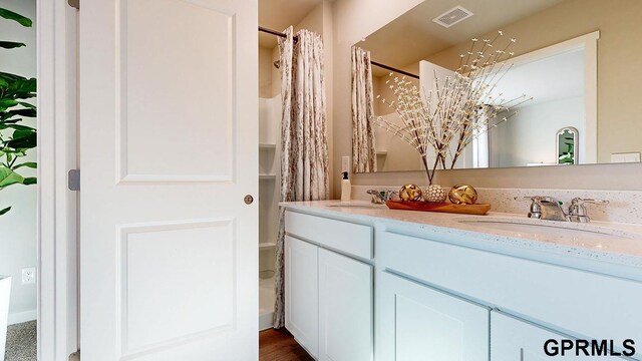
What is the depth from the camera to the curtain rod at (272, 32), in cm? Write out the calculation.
Opposite edges: (257, 28), (286, 36)
Real span parallel to the image plane ≈ 21.6 cm
Span in pixels = √((286 − 257)² + (36 − 28)²) = 30 px
Focal length ≈ 280 px
Distance = focal length × real span / span in pixels = 280 × 21.6 / 30 = 201.6 cm
